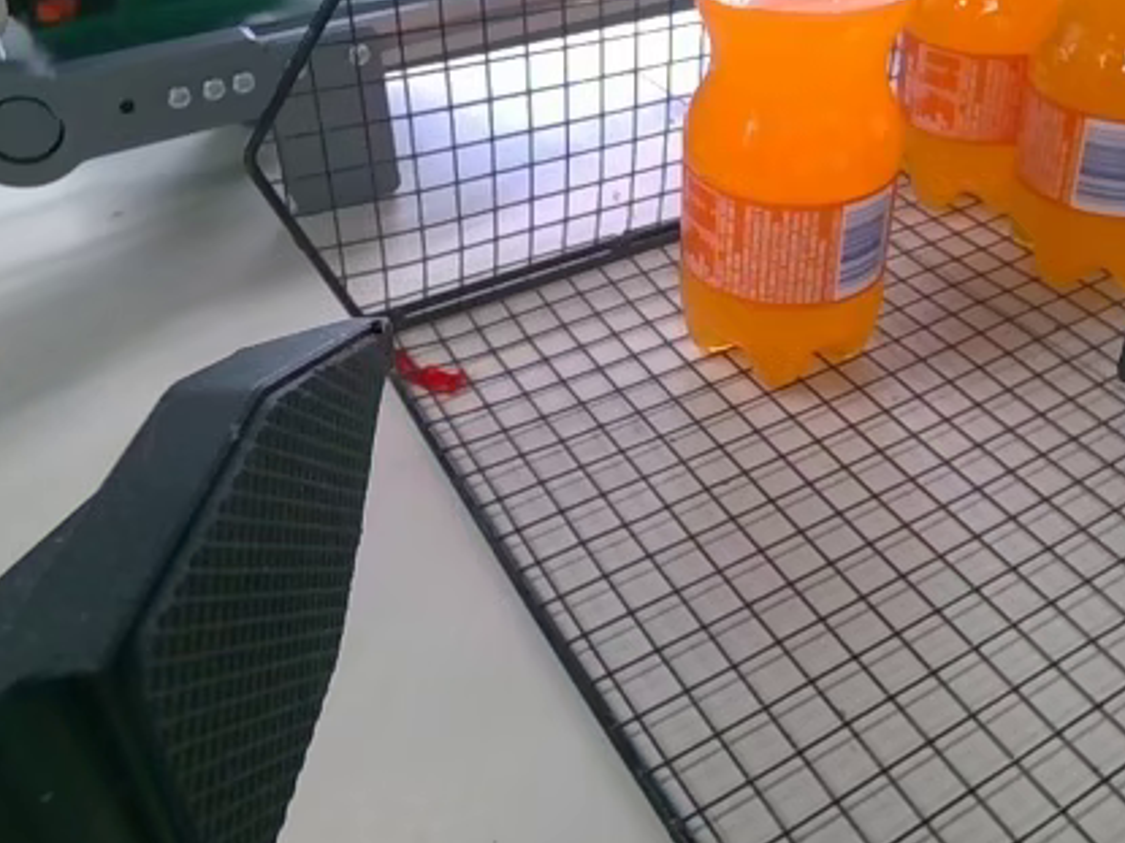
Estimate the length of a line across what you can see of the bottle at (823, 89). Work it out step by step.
True size ≈ 5.1 cm
Edge pixels: (703, 84), (890, 93)
Size in pixels = sqrt((890 - 703)^2 + (93 - 84)^2) = 187 px
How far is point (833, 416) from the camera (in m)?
0.314
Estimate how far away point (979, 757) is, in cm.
22.3
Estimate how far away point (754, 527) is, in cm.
28.0
